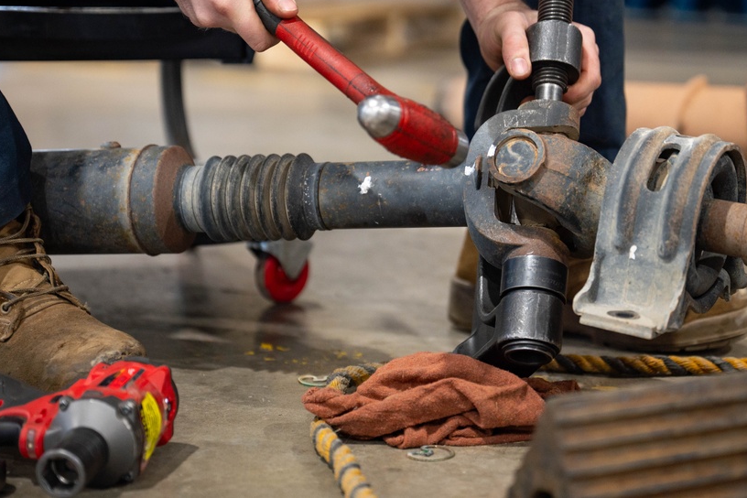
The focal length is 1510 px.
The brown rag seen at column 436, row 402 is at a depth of 128.2 cm.
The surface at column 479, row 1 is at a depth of 152.9 cm.
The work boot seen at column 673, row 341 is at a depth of 153.6 cm.
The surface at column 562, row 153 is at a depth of 126.1 cm.
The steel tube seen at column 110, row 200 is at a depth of 142.5 cm.
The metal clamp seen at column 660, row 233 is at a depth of 120.3 cm.
